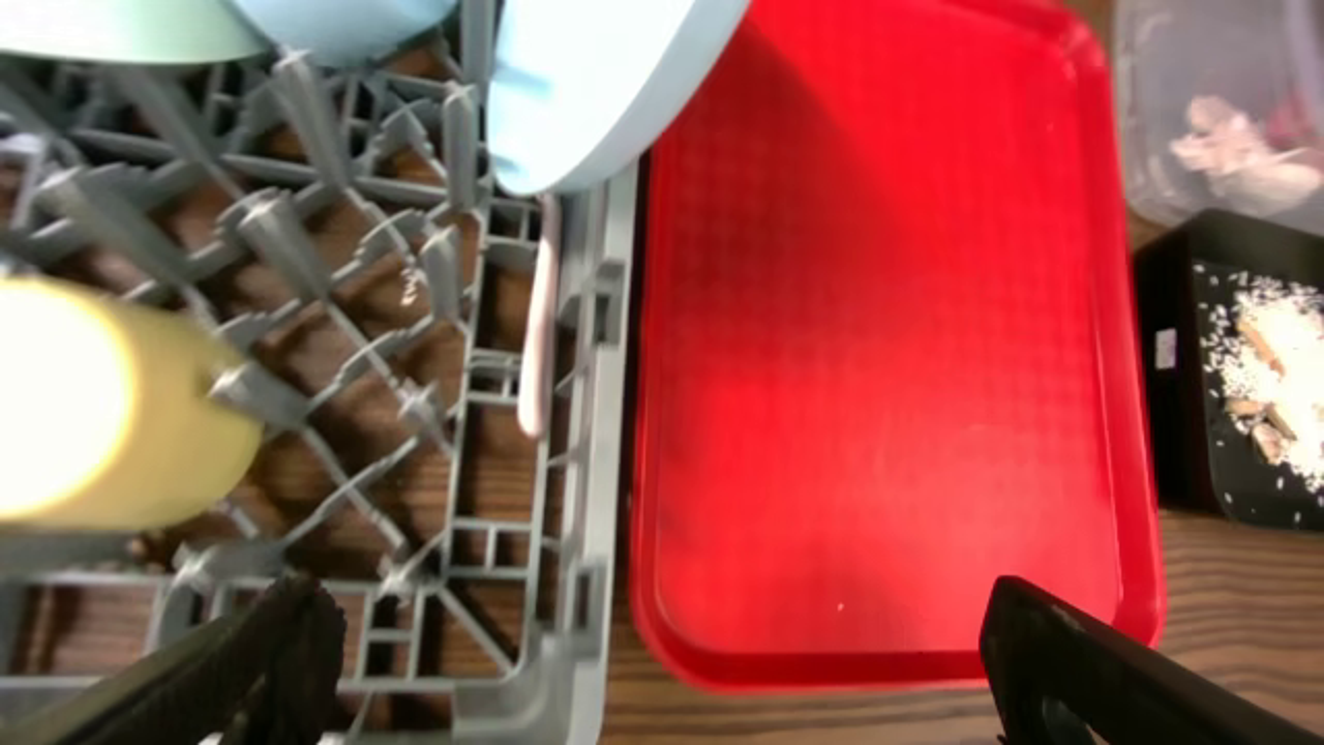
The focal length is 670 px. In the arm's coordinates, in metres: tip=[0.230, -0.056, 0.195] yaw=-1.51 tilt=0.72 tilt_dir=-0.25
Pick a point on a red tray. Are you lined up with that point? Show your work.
Red tray: pixel (894, 445)
Where the gripper would land if lowered vertically: (553, 561)
Offset right in the image: about 0.182 m
Offset up in the image: about 0.053 m
Image right, in the arm's axes = (cos(yaw), sin(yaw)) = (cos(-1.51), sin(-1.51)) = (0.061, -0.998)
Image up, in the arm's axes = (-sin(yaw), cos(yaw)) = (0.998, 0.061)
Move = offset right * image right + offset up * image up = 0.182 * (0.061, -0.998) + 0.053 * (0.998, 0.061) = (0.064, -0.178) m
Target = tip + move = (0.230, -0.056) + (0.064, -0.178) = (0.294, -0.234) m
Length of the move = sqrt(0.064^2 + (-0.178)^2) = 0.189 m
Lined up (within 0.02 m)? 0.189 >= 0.02, so no
